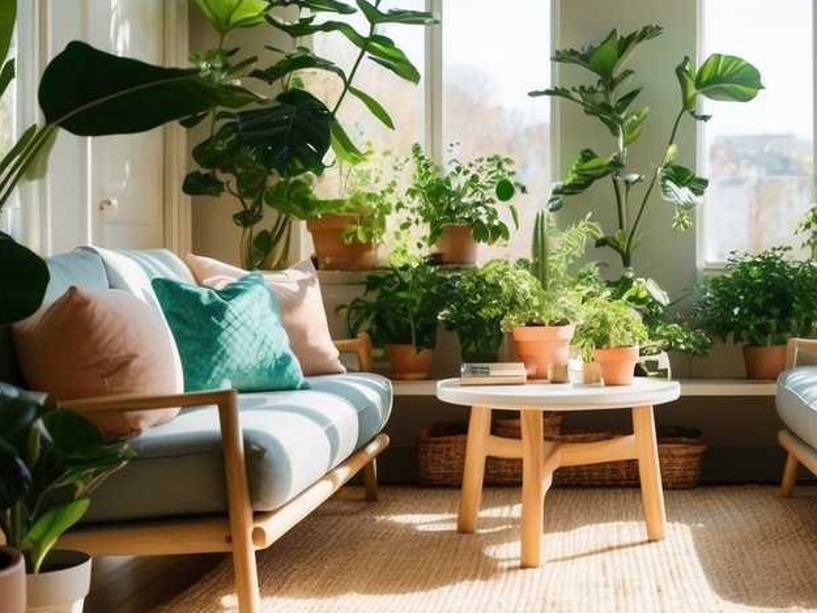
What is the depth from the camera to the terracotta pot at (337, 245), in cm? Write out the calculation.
Edge pixels: (312, 245), (376, 245)
Actual span across the line of sight ≈ 26.1 cm
Span in the image = 376 - 312 = 64 px
Focal length ≈ 1380 px
Depth = focal length · actual span / span in the image = 1380 · 26.1 / 64 = 562.8 cm
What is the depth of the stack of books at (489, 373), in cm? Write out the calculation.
Edge pixels: (460, 374), (527, 373)
Actual span across the line of sight ≈ 20.6 cm
Span in the image = √((527 - 460)² + (374 - 373)²) = 67 px
Depth = focal length · actual span / span in the image = 1380 · 20.6 / 67 = 424.3 cm
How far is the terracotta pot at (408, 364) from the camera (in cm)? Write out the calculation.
Edge pixels: (386, 354), (432, 354)
Actual span across the line of sight ≈ 18.5 cm
Span in the image = 432 - 386 = 46 px
Depth = focal length · actual span / span in the image = 1380 · 18.5 / 46 = 555.0 cm
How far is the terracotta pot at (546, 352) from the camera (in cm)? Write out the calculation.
Edge pixels: (510, 331), (574, 331)
Actual span across the line of sight ≈ 20.3 cm
Span in the image = 574 - 510 = 64 px
Depth = focal length · actual span / span in the image = 1380 · 20.3 / 64 = 437.7 cm
